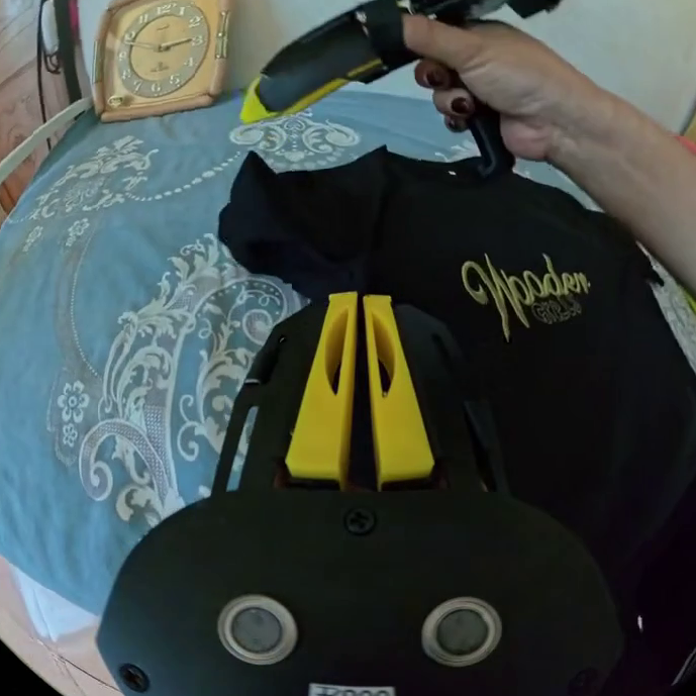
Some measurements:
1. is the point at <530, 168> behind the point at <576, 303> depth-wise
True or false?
true
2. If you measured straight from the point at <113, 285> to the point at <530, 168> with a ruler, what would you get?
Around 81.5 centimetres.
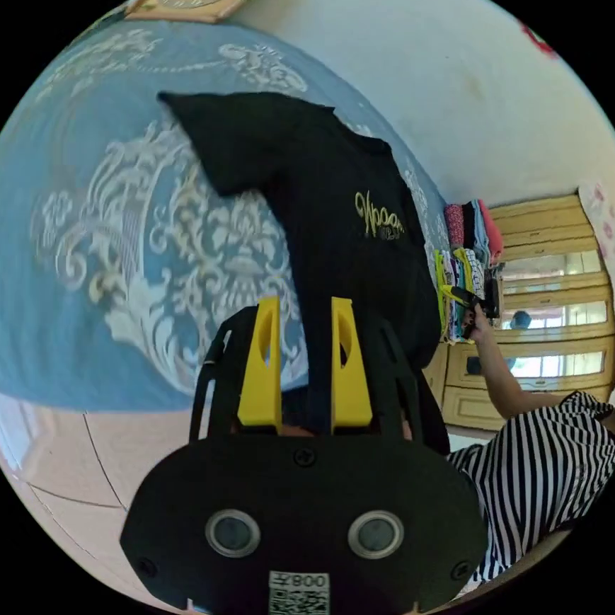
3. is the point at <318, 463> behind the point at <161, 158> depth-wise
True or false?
false
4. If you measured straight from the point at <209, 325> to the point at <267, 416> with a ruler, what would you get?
Around 15.6 centimetres.
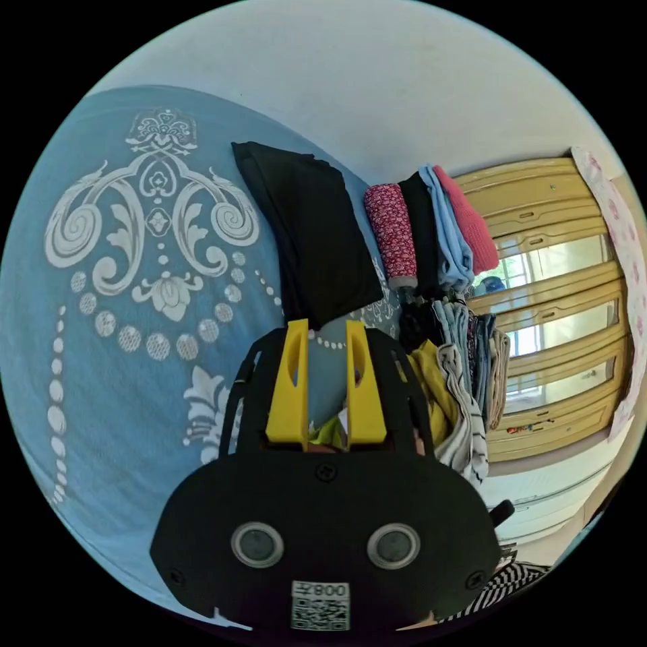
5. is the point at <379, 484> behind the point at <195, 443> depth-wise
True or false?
false
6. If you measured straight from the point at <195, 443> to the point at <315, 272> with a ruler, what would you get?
Around 25.5 centimetres.
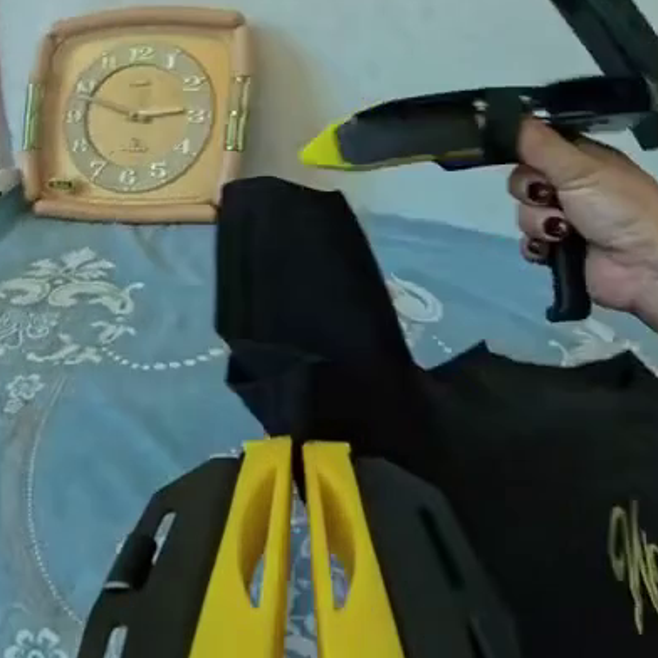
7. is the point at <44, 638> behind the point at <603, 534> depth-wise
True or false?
false
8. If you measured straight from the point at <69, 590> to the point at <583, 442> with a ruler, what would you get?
Around 48.4 centimetres.
